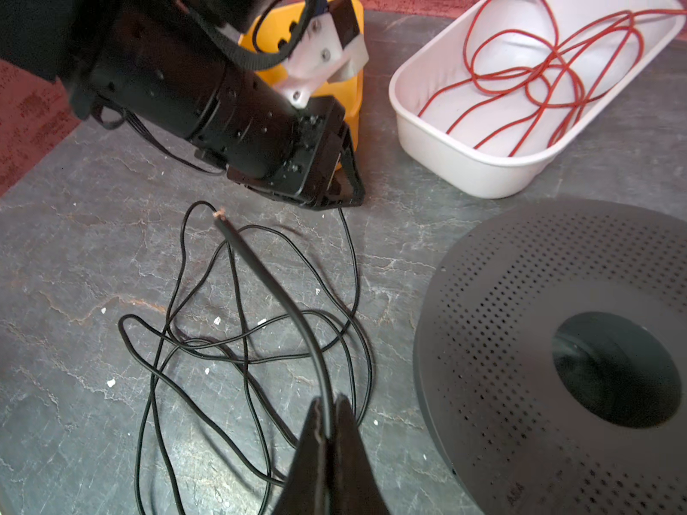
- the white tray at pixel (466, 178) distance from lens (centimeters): 27.2
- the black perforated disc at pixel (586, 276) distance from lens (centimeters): 18.5
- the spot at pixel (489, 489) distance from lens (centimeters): 15.0
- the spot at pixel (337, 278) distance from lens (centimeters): 28.2
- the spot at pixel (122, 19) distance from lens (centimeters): 11.3
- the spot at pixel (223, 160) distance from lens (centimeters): 17.7
